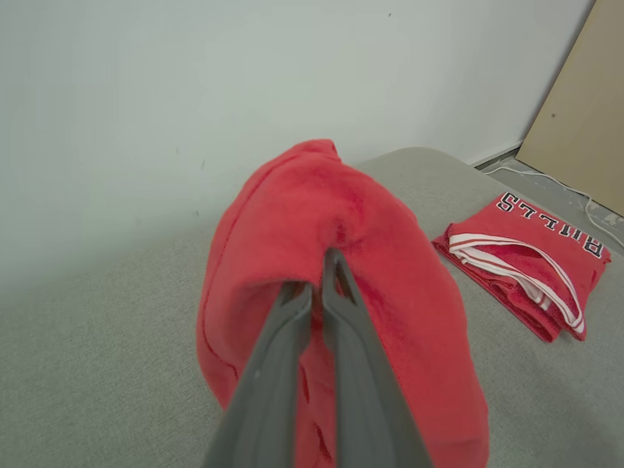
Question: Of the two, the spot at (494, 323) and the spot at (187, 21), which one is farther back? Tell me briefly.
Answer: Farther: the spot at (187, 21)

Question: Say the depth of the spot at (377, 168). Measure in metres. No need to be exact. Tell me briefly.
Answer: 0.55 m or so.

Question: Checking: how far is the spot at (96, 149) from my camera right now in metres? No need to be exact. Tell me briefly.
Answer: I'd estimate 0.40 m.

